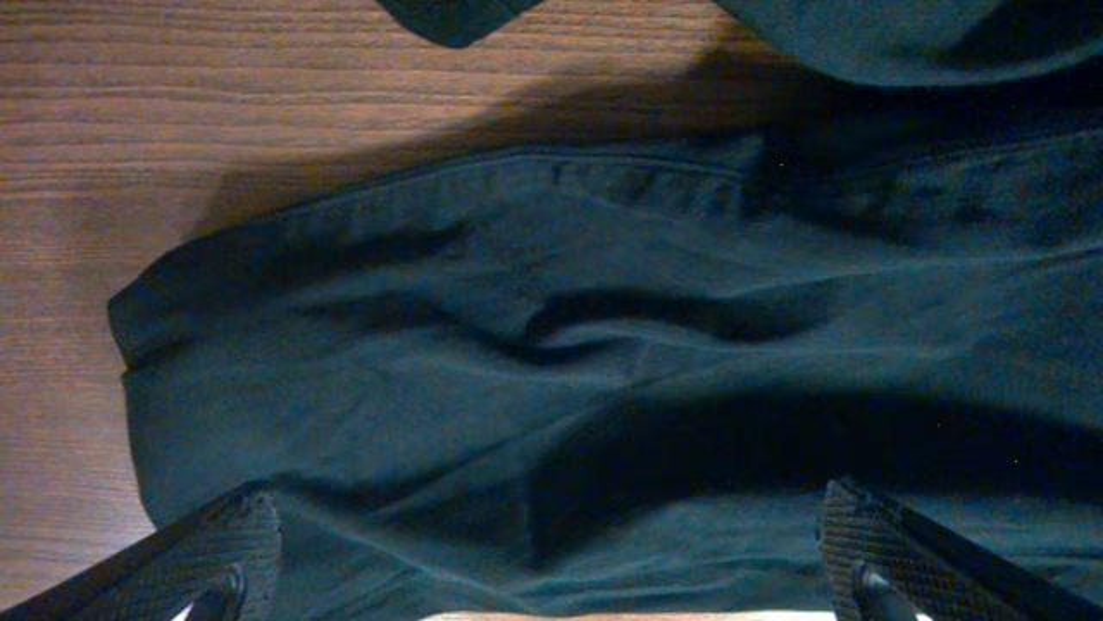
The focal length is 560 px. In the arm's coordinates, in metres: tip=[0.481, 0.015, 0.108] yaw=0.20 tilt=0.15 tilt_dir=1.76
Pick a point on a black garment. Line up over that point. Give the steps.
Black garment: pixel (548, 356)
Spot straight below the gripper: (551, 316)
Offset right in the picture ≈ -0.001 m
Offset up in the picture ≈ -0.014 m
Picture right, in the arm's axes = (cos(yaw), sin(yaw)) = (cos(0.20), sin(0.20)) = (0.980, 0.199)
Picture up, in the arm's axes = (-sin(yaw), cos(yaw)) = (-0.199, 0.980)
Move = offset right × picture right + offset up × picture up = -0.001 × (0.980, 0.199) + (-0.014) × (-0.199, 0.980) = (0.002, -0.014) m
Target = tip + move = (0.481, 0.015) + (0.002, -0.014) = (0.483, 0.001) m
Length of the move = √(0.002² + (-0.014)²) = 0.014 m
Lined up already (within 0.02 m)? 0.014 < 0.02, so yes
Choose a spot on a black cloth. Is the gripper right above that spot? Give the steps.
Black cloth: pixel (874, 42)
Spot straight below the gripper: (551, 316)
Offset right in the picture ≈ 0.097 m
Offset up in the picture ≈ 0.090 m
Picture right, in the arm's axes = (cos(yaw), sin(yaw)) = (cos(0.20), sin(0.20)) = (0.980, 0.199)
Picture up, in the arm's axes = (-sin(yaw), cos(yaw)) = (-0.199, 0.980)
Move = offset right × picture right + offset up × picture up = 0.097 × (0.980, 0.199) + 0.090 × (-0.199, 0.980) = (0.077, 0.108) m
Target = tip + move = (0.481, 0.015) + (0.077, 0.108) = (0.558, 0.123) m
Length of the move = √(0.077² + 0.108²) = 0.133 m
Lined up (within 0.02 m)? 0.133 ≥ 0.02, so no
